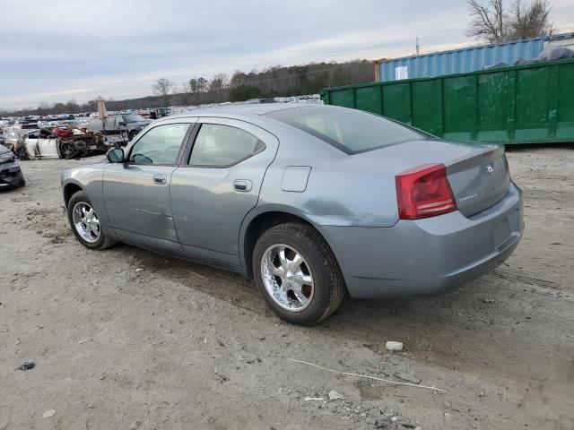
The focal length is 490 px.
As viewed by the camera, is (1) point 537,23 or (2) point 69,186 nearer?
(2) point 69,186

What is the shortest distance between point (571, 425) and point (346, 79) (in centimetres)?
4168

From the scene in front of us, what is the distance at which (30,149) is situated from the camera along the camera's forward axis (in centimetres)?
2012

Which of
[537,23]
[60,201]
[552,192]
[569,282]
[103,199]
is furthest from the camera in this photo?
[537,23]

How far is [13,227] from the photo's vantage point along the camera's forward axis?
7.58 meters

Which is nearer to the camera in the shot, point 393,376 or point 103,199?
point 393,376

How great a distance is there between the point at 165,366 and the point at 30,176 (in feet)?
43.2

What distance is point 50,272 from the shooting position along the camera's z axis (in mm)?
5207

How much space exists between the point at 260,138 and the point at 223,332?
4.86 feet

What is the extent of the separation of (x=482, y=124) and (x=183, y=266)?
8.97 metres

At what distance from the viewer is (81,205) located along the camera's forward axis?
5.71 metres

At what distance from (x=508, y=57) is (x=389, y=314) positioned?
14.1 metres

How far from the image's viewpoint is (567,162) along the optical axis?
9.50 m

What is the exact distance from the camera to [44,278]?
5070 mm

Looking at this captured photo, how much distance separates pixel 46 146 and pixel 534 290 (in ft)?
65.0

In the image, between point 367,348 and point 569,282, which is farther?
point 569,282

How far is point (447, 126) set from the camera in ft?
39.3

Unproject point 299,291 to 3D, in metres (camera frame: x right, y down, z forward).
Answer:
(0.09, 0.55, 3.51)

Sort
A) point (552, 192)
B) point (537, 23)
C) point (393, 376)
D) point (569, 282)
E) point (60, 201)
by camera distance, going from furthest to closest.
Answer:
1. point (537, 23)
2. point (60, 201)
3. point (552, 192)
4. point (569, 282)
5. point (393, 376)

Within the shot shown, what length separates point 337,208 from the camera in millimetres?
3104

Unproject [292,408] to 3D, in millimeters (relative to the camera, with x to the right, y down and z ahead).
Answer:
(32, 1076, 2719)

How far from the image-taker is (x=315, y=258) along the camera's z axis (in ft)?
10.7

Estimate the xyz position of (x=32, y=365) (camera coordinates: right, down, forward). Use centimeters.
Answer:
(-174, 103, 333)
